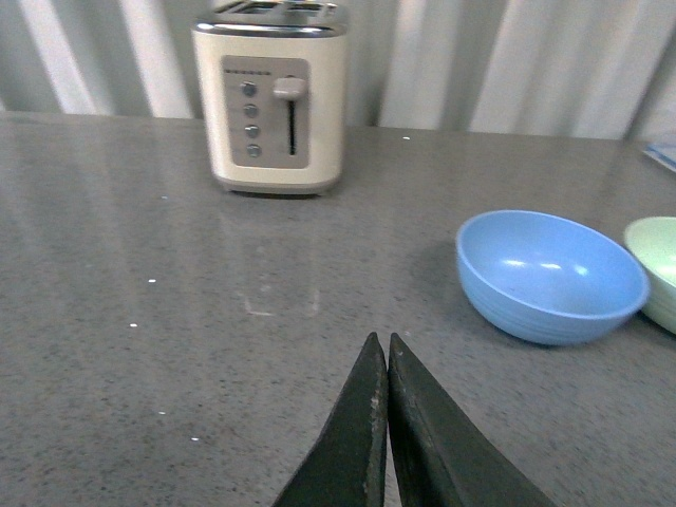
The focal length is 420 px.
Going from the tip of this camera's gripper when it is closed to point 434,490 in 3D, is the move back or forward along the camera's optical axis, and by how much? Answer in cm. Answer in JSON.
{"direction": "back", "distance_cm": 3.8}

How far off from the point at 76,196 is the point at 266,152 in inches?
9.22

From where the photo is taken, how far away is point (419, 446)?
6.9cm

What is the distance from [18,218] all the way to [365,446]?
511 millimetres

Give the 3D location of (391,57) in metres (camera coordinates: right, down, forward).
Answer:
(0.082, -0.308, 0.639)

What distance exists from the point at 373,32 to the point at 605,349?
0.548 m

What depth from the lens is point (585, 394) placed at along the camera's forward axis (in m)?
0.279

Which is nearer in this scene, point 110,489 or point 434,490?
point 434,490

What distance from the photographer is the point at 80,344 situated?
0.980 ft

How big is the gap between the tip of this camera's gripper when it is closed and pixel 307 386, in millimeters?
188

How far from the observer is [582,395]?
279mm

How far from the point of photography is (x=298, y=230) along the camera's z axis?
0.435 meters

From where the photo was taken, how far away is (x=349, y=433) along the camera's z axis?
6.7 centimetres

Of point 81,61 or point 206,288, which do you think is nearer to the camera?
point 206,288

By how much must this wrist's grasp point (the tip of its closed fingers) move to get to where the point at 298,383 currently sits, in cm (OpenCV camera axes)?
(-3.5, 6.1, 17.7)

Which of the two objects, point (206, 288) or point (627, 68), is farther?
point (627, 68)

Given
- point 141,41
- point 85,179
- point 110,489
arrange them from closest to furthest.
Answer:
1. point 110,489
2. point 85,179
3. point 141,41

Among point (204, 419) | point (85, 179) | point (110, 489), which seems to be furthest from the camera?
point (85, 179)

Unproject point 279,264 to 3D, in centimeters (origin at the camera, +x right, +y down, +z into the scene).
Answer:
(-5.3, 0.4, 38.7)

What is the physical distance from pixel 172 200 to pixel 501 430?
405 mm

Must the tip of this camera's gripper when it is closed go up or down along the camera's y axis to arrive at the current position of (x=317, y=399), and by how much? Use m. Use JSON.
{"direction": "down", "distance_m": 0.068}

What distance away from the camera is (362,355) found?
89mm

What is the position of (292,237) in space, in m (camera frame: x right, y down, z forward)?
(-0.046, -0.023, 0.425)

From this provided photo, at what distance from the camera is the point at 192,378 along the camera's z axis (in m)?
0.279

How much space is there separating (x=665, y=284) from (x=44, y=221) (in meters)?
0.557

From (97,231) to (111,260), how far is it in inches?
2.38

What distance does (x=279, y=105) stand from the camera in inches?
16.20
